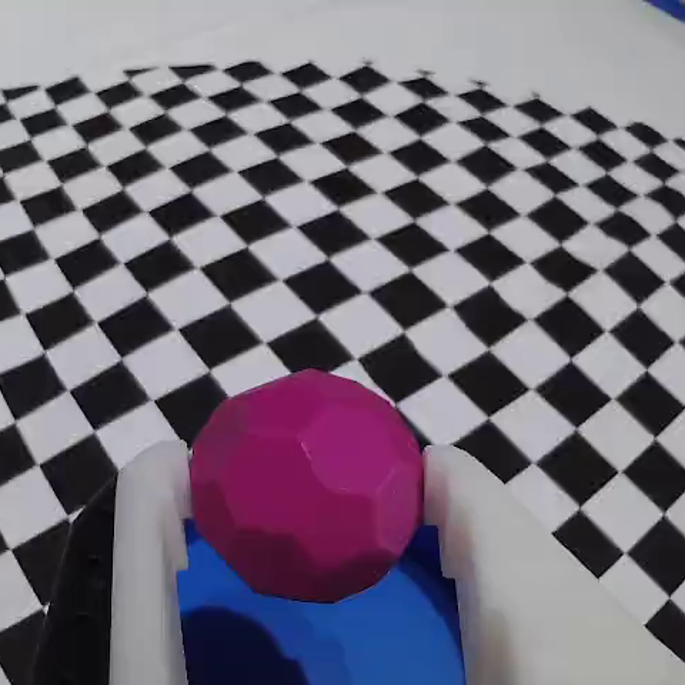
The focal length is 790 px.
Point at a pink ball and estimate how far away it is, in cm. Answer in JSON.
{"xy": [308, 467], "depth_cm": 11.0}
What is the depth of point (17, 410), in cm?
21.8
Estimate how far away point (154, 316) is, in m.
0.247
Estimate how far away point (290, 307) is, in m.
0.255
